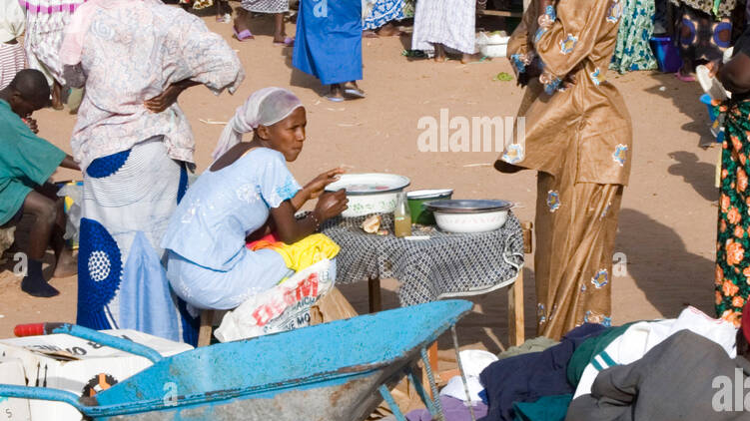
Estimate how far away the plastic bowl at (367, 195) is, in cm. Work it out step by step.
Opposite edges: (325, 190), (409, 185)
True size ≈ 36.3 cm
Size in pixels = √((409 - 325)² + (190 - 185)²) = 84 px
Focal length ≈ 1430 px
Depth = focal length × true size / size in pixels = 1430 × 36.3 / 84 = 618.0 cm
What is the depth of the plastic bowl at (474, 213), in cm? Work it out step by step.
Opposite edges: (428, 209), (511, 212)
True size ≈ 35.6 cm
Size in pixels = √((511 - 428)² + (212 - 209)²) = 83 px
Depth = focal length × true size / size in pixels = 1430 × 35.6 / 83 = 613.3 cm
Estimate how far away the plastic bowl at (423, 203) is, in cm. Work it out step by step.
Opposite edges: (407, 196), (451, 196)
True size ≈ 20.0 cm
Size in pixels = 451 - 407 = 44 px
Depth = focal length × true size / size in pixels = 1430 × 20.0 / 44 = 650.0 cm
